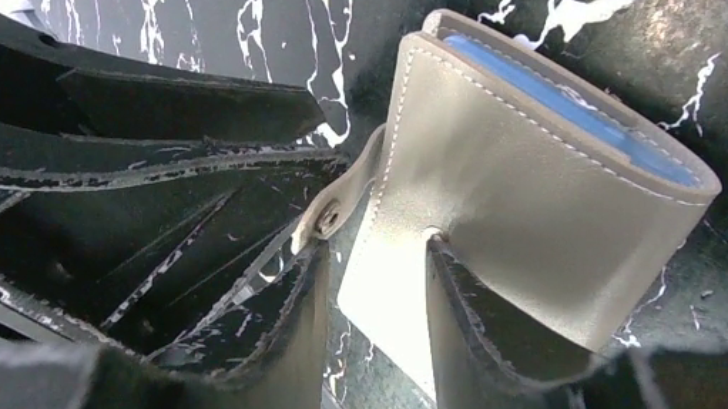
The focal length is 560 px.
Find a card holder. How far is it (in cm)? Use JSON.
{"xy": [566, 200], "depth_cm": 11.5}
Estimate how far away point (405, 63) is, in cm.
13.2
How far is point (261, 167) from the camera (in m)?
0.142
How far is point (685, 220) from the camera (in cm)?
10.4
